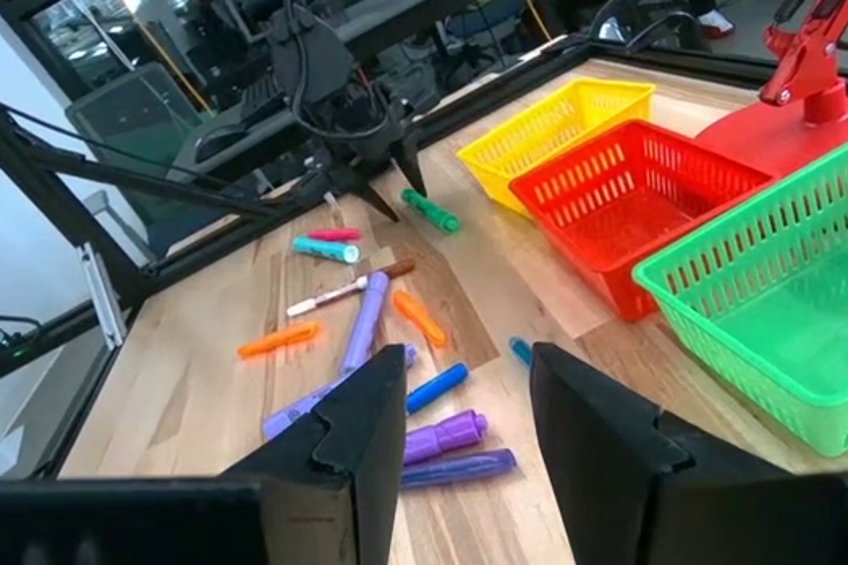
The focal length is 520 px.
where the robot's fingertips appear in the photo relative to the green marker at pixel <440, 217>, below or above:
Below.
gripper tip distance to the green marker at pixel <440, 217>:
42.3 cm.
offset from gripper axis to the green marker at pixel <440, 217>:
0.5 cm right, 7.8 cm down.
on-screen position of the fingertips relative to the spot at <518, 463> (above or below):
Above.
